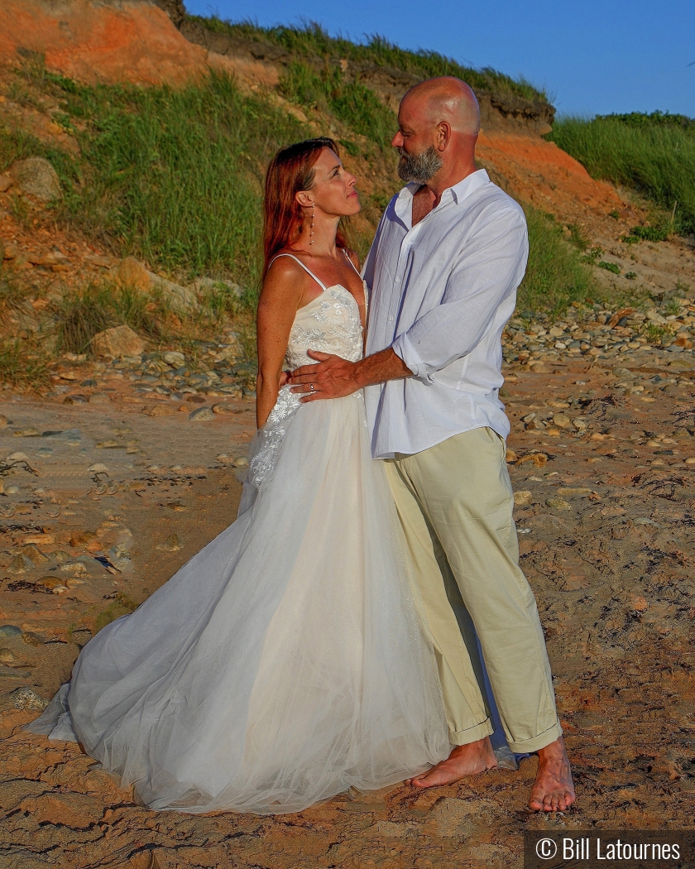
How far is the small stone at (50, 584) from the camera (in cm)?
398.4
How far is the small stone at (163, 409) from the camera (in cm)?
648.8
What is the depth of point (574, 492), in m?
5.00
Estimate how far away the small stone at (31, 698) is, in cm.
308.0
